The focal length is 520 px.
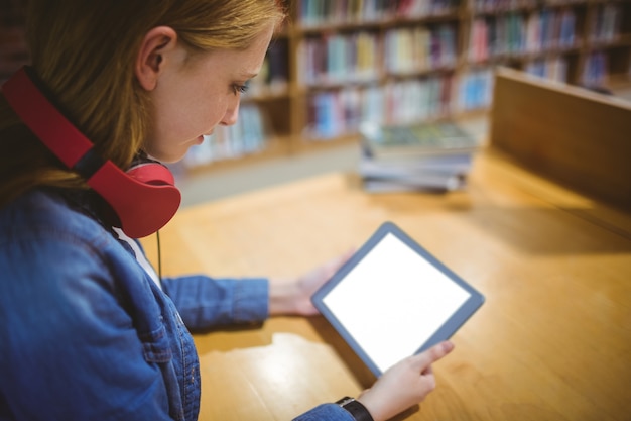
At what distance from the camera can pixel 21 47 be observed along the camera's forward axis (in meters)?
2.48

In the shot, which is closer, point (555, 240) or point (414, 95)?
point (555, 240)

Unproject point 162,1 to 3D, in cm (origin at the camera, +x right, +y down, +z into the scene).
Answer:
(-15, -20, 51)

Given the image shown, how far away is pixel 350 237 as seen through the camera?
1116 millimetres

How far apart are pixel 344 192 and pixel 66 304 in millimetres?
902

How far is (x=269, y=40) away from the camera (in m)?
0.65

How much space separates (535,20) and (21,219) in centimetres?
410

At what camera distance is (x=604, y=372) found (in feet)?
2.49

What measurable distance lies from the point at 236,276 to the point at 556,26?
3.90m

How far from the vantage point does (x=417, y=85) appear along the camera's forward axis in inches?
142

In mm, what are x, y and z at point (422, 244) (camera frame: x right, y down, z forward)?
(220, 70, 1074)

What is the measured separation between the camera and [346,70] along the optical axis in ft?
10.9

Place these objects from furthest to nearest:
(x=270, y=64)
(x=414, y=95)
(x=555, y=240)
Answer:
1. (x=414, y=95)
2. (x=270, y=64)
3. (x=555, y=240)

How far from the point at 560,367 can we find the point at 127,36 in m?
0.73

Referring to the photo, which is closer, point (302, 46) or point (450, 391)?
point (450, 391)

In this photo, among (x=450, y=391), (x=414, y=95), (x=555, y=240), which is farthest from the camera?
(x=414, y=95)

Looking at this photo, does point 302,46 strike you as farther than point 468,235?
Yes

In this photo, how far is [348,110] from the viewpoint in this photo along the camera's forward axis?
3420 mm

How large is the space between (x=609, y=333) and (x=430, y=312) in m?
0.30

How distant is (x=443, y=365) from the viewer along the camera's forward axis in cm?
79

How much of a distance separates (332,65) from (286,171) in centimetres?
71

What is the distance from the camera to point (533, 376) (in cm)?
76

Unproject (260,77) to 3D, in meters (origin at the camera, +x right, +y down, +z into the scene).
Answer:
(-0.32, -0.77, 3.03)
